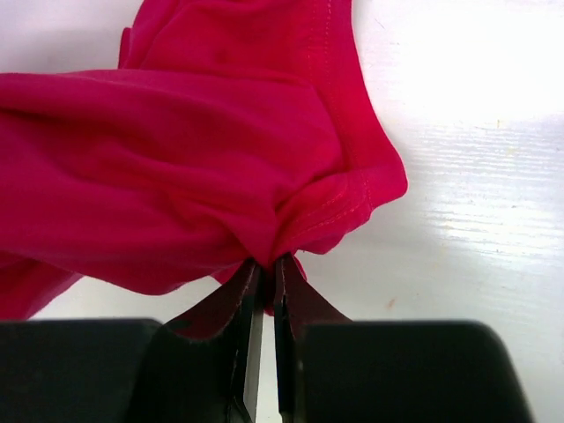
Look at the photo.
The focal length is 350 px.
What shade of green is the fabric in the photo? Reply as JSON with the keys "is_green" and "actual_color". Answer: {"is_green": false, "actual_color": "magenta-red"}
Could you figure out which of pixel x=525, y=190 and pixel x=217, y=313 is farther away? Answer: Of the pair pixel x=525, y=190 and pixel x=217, y=313, the one farther out is pixel x=525, y=190.
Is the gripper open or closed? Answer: Closed, pinching the fabric
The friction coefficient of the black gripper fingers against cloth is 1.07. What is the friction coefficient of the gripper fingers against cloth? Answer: 1.07
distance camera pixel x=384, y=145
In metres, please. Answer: The range from the camera to pixel x=384, y=145 is 0.174 metres.
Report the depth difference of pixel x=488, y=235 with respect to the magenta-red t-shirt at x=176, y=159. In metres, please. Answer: Pixel x=488, y=235 is more remote from the camera than the magenta-red t-shirt at x=176, y=159 by 0.041 metres.
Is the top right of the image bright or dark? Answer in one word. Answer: Bright
